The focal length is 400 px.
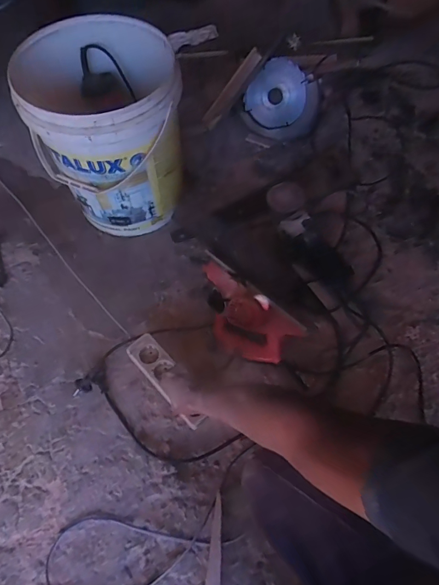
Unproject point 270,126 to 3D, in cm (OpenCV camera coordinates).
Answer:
(13.9, -44.8, 106.4)

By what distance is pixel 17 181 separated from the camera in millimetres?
1081

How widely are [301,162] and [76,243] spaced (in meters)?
0.605

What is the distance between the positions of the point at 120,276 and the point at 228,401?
0.524m

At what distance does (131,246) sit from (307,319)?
0.460m

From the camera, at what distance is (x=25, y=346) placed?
2.869 feet

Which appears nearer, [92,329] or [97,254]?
[92,329]

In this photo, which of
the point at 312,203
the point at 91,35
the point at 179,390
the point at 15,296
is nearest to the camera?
the point at 179,390

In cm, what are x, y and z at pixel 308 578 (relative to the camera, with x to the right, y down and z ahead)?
(11.8, 37.6, 52.8)

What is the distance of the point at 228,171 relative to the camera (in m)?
1.072

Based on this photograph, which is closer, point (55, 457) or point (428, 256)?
point (55, 457)

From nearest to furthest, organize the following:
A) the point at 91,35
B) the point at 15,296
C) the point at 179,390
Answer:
the point at 179,390
the point at 91,35
the point at 15,296

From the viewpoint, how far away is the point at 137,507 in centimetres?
73.7

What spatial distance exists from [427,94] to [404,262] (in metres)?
0.627

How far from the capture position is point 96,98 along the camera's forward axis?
0.897 meters

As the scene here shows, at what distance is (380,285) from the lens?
0.902m

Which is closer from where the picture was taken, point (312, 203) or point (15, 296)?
point (15, 296)

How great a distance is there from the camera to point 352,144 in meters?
1.074

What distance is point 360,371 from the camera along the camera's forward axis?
81.1 centimetres

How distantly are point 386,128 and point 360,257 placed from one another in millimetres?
402

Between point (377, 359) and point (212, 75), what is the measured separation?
973 mm

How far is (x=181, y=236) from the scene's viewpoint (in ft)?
3.243

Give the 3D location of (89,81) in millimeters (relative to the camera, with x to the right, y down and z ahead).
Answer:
(-284, -463, 873)
